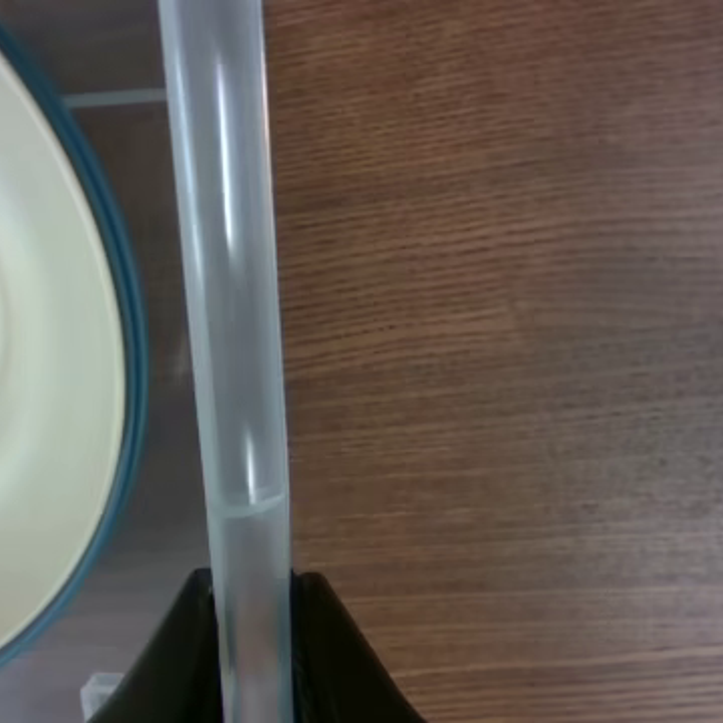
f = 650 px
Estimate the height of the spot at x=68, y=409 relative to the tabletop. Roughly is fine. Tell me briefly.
Relative to the tabletop, the height of the spot at x=68, y=409 is 4 cm.
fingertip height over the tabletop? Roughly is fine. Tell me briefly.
To bring its tips level with the tabletop, the hand must descend 12 cm.
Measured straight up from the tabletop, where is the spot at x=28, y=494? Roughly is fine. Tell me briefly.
Measured up from the tabletop, the spot at x=28, y=494 is at 4 cm.
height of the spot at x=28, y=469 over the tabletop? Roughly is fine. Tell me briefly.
Relative to the tabletop, the height of the spot at x=28, y=469 is 4 cm.
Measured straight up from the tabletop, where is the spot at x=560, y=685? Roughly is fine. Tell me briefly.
Measured up from the tabletop, the spot at x=560, y=685 is at 0 cm.
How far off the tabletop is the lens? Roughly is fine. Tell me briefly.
The lens's height over the tabletop is 20 cm.
